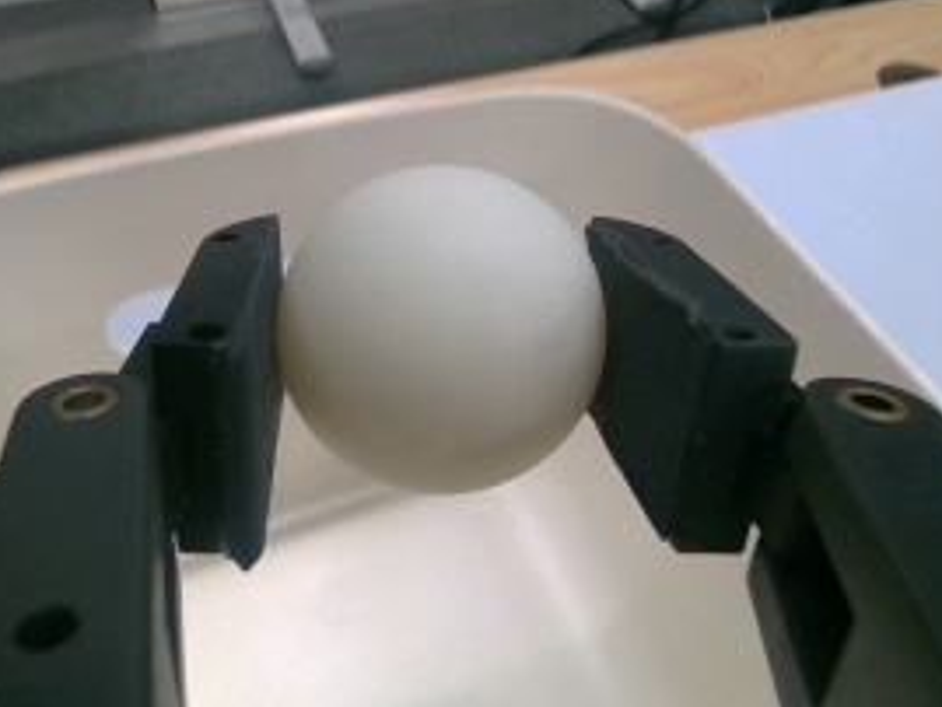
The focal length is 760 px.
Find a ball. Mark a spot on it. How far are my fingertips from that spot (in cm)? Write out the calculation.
Where the fingertips would meet: at (417, 313), depth ≈ 10.8 cm
Ball: at (442, 327), depth ≈ 9.4 cm
Forward = object depth − fingertip depth = 9.4 − 10.8 = -1.4 cm
Right of the fingertips ≈ 0.3 cm
Down from the fingertips ≈ 0.2 cm
Straight-line distance = √(forward² + right² + down²) = √((-1.4)² + 0.3² + 0.2²) = 1.4 cm
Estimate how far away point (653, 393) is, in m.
0.089
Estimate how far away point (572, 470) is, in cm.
25.4
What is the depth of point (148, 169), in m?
0.154
